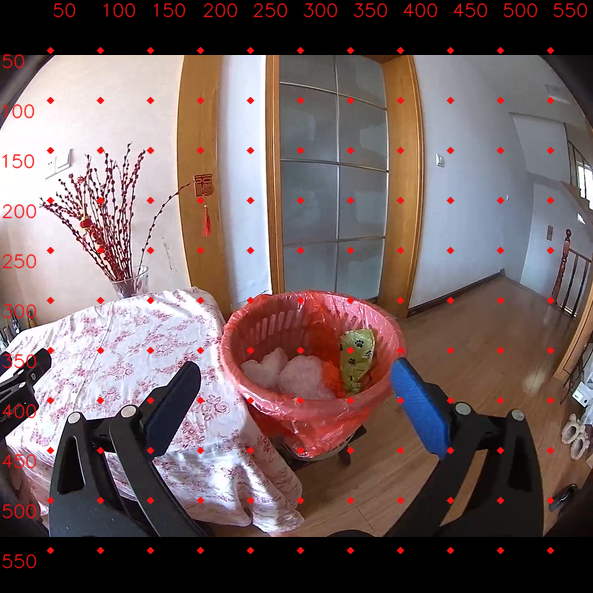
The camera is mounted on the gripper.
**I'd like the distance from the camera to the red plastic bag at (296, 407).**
I'd say 0.220 metres.

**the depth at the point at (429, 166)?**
Looks like 1.153 metres.

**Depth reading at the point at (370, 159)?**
Estimated at 1.301 metres.

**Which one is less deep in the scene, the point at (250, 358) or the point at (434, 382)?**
Going with the point at (250, 358).

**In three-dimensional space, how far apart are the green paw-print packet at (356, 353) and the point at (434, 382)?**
Approximately 0.985 metres.

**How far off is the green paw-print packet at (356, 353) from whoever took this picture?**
Close to 0.415 metres.

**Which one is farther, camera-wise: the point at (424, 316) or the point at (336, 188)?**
The more distant is the point at (424, 316).

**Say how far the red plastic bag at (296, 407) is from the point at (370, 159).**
About 1.591 metres.

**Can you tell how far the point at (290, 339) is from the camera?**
Roughly 0.466 metres from the viewpoint.

